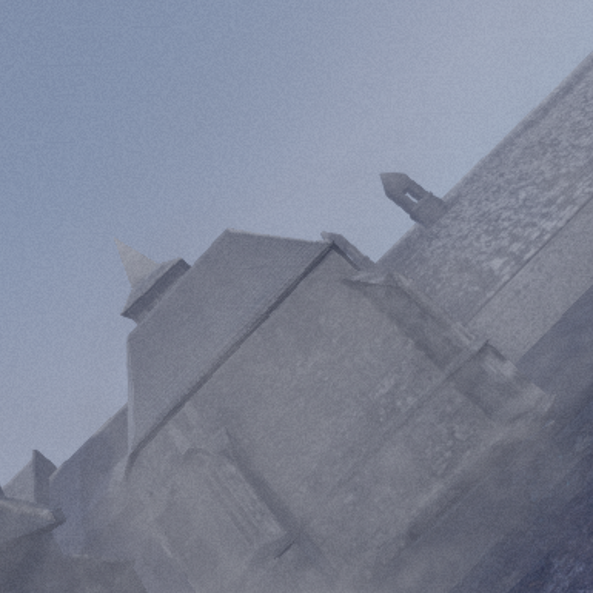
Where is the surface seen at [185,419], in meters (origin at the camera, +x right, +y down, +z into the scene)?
(-3.95, 4.18, 17.56)

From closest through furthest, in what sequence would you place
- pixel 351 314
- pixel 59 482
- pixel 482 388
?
1. pixel 482 388
2. pixel 351 314
3. pixel 59 482

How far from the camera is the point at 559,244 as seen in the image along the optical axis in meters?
26.8

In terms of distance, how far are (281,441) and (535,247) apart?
17.8m

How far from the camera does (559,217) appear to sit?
89.2 ft

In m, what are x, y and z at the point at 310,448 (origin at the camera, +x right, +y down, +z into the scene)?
(0.31, 4.65, 16.47)

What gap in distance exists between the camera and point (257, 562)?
54.4 ft

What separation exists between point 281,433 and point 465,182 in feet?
80.5

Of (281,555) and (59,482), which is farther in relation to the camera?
(59,482)

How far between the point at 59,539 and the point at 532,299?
25.4 metres

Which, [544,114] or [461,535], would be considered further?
[544,114]

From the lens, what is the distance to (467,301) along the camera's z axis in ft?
89.7

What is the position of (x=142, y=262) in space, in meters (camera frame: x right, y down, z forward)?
(-9.24, -2.06, 28.42)

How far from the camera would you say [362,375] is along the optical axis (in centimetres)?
1619

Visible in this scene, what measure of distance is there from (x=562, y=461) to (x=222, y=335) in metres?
10.4

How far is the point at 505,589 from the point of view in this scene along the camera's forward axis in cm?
951

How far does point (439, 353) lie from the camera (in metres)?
15.4

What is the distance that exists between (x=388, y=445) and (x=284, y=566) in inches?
176

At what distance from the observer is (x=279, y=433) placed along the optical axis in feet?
54.9

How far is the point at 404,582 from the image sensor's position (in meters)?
13.8

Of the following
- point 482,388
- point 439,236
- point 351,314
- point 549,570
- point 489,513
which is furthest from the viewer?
point 439,236

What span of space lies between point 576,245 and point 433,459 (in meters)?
16.9

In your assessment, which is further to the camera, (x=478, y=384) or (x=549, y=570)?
(x=478, y=384)
